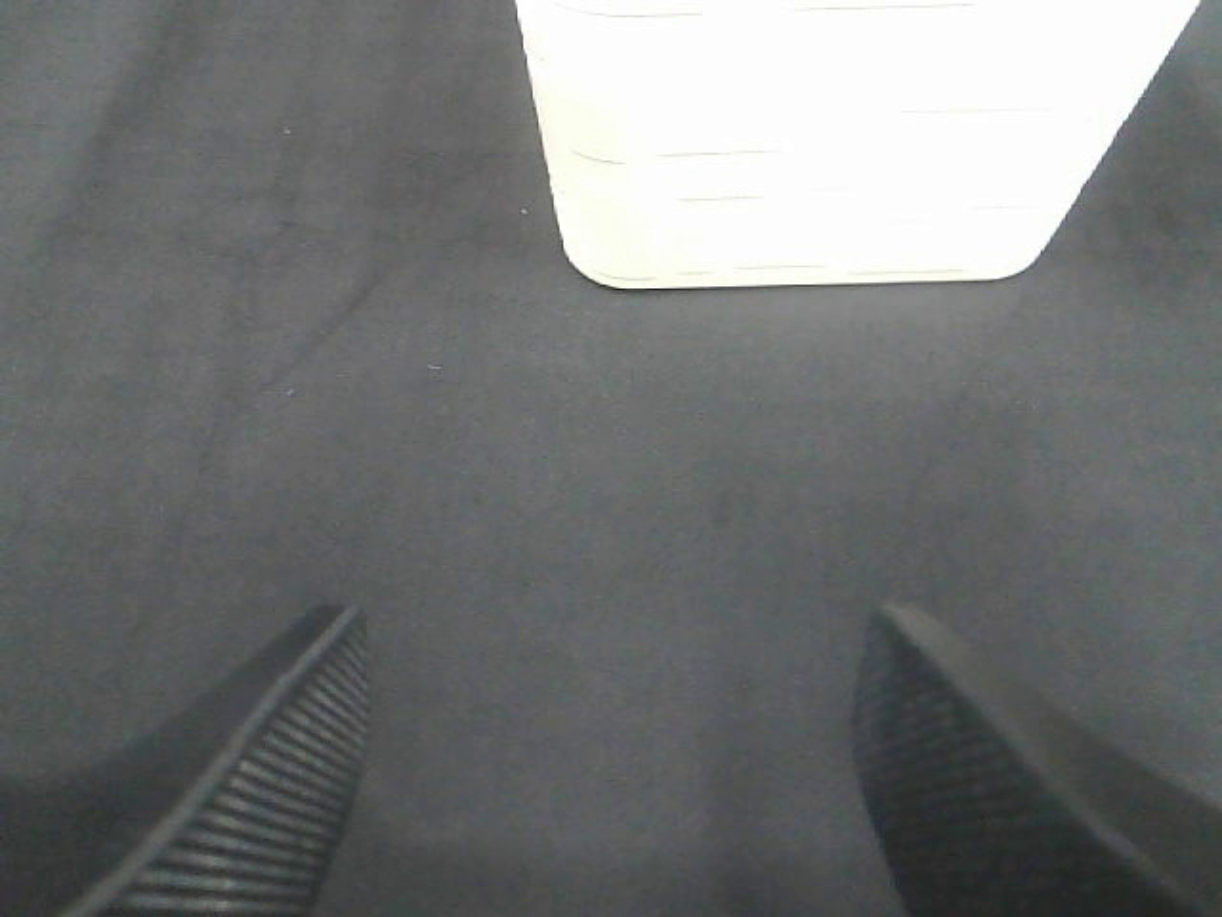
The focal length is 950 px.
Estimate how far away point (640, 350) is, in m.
0.41
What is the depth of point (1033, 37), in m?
0.31
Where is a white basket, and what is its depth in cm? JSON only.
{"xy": [842, 134], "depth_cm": 34.4}
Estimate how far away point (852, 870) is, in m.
0.30
